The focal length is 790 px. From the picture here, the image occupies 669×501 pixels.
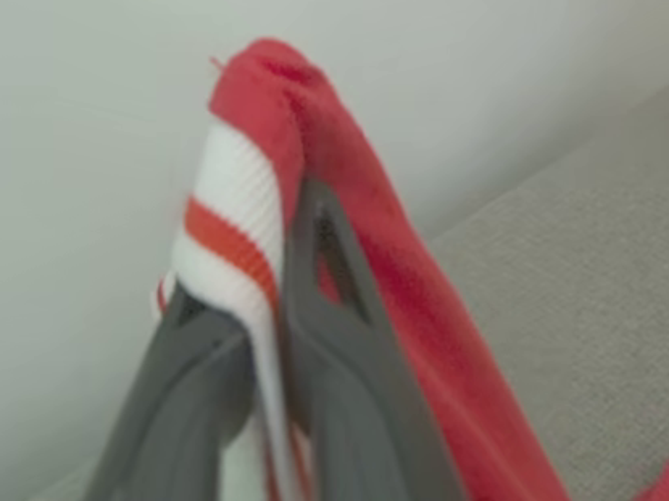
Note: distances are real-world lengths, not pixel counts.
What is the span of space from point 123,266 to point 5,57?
155 mm

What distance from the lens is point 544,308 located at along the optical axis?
15.98 inches

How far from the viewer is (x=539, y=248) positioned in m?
0.444

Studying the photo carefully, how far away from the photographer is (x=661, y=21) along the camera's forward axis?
2.461ft

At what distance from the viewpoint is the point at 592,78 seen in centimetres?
71.7

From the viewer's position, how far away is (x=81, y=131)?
0.412 metres

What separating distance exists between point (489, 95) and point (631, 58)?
199mm

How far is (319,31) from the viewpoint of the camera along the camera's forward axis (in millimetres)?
487

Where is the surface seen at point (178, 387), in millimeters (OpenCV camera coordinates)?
(-15, 13, 78)

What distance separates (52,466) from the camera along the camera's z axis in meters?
0.512

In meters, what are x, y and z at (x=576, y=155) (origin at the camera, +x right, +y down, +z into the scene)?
(0.153, -0.061, 0.515)

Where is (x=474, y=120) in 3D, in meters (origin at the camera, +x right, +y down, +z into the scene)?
(0.111, -0.104, 0.632)

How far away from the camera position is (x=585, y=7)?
662 mm

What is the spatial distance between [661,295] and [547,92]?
1.054 ft

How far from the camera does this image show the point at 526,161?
70.7cm

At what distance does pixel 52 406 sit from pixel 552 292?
0.991ft
